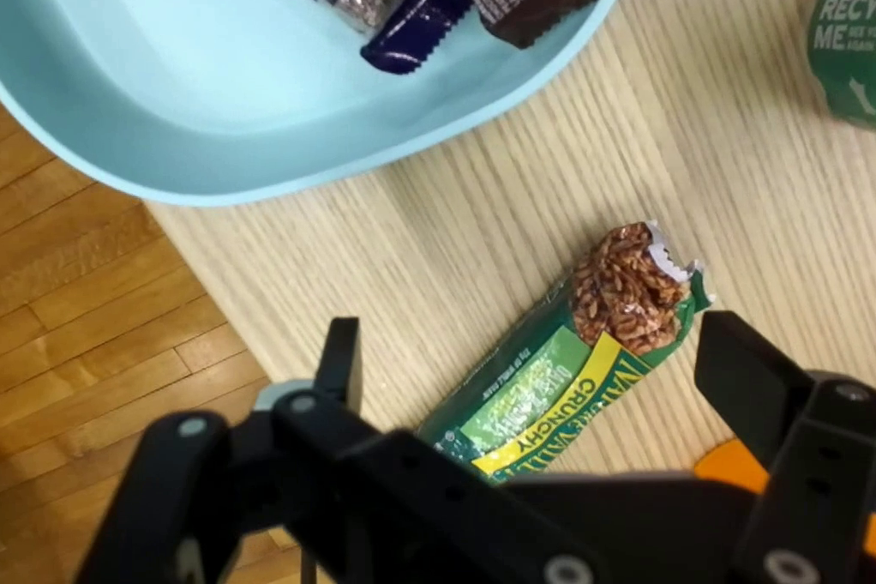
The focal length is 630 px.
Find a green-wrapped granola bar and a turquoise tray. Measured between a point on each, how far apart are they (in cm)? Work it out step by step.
Green-wrapped granola bar: pixel (565, 370), depth ≈ 20.8 cm
Turquoise tray: pixel (201, 156), depth ≈ 20.3 cm
Difference across the image ≈ 13.8 cm
Depth difference = 20.8 - 20.3 = 0.5 cm
Straight-line distance = sqrt(difference across the image^2 + depth difference^2) = sqrt(13.8^2 + 0.5^2) = 13.8 cm
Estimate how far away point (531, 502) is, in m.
0.09
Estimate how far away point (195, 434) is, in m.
0.11
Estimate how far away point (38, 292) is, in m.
1.14
